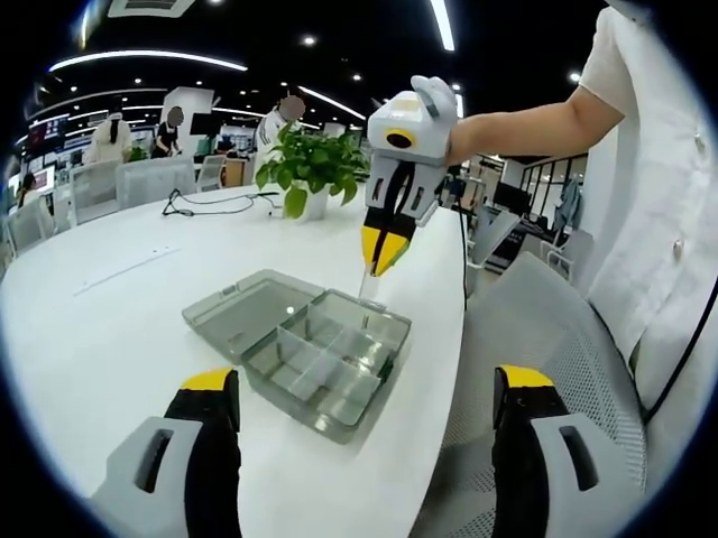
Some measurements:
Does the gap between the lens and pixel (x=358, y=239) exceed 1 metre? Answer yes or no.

no

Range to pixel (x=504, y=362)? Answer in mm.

231 millimetres

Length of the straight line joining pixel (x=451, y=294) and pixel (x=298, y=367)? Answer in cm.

33.5 centimetres

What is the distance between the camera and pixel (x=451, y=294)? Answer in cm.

45.3 centimetres

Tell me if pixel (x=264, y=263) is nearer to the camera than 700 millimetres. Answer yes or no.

yes

